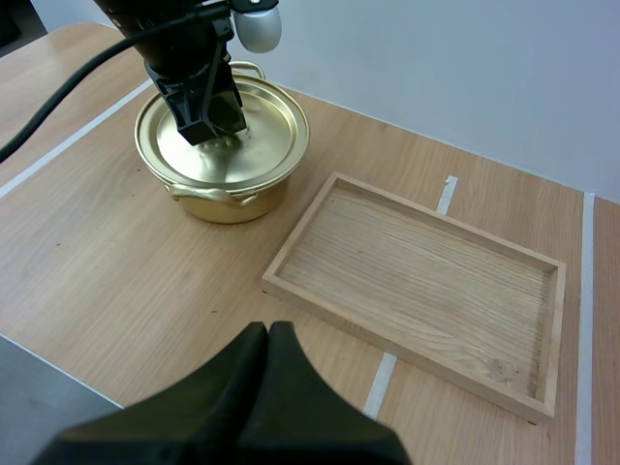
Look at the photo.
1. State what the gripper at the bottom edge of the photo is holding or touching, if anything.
It does not appear to be holding or touching anything.
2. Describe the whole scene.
A gold-coloured pot with a lid and an empty, shallow wooden tray sit on a wood-grain table marked with strips of light tape. A black robot arm reaches in from the top left with its gripper at the pot's lid, and the blurry dark fingers of another gripper show at the bottom edge. A plain pale wall is behind the table.
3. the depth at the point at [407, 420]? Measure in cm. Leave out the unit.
30.0
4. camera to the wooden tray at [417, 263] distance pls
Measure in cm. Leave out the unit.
38.0
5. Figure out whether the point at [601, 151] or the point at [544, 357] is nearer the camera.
point at [544, 357]
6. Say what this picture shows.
The picture shows a black robot gripper at the lid of a gold-coloured pot, next to an empty wooden tray on a wood-grain table.
